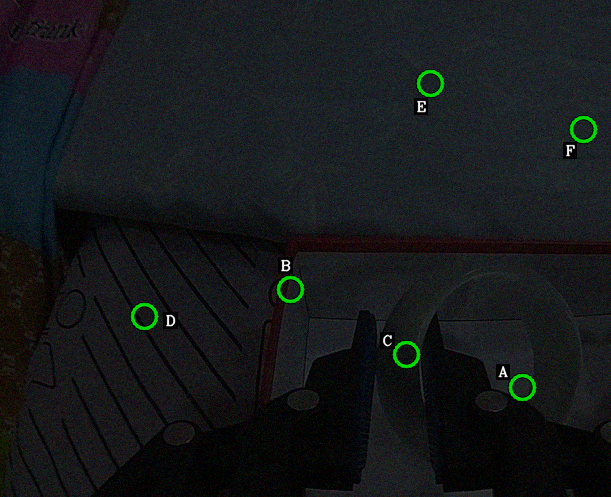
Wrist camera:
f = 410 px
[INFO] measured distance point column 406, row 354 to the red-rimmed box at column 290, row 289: 0.060 metres.
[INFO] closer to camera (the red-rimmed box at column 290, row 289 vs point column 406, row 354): Point column 406, row 354.
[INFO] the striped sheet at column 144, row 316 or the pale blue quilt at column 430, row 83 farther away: The pale blue quilt.
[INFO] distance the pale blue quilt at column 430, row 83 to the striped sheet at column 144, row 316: 0.249 metres.
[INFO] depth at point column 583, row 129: 0.240 metres.
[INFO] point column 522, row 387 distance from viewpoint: 0.175 metres.
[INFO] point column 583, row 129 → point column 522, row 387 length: 0.197 metres.
